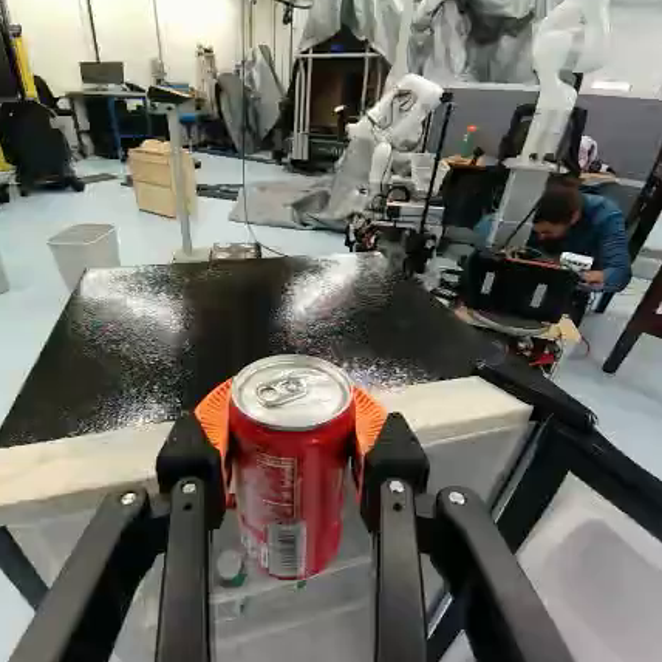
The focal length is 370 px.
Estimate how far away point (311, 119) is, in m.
5.268
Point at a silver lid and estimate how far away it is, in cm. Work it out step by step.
Location: (290, 390)
Edge pixels: (232, 392), (351, 392)
Apparent size = 351 - 232 = 119 px
Actual size ~ 5.3 cm
Depth = focal length * actual size / apparent size = 370 * 5.3 / 119 = 16.5 cm
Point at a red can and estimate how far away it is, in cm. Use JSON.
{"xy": [286, 517], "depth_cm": 16.5}
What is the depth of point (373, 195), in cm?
237.3
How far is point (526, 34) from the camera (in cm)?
318.2
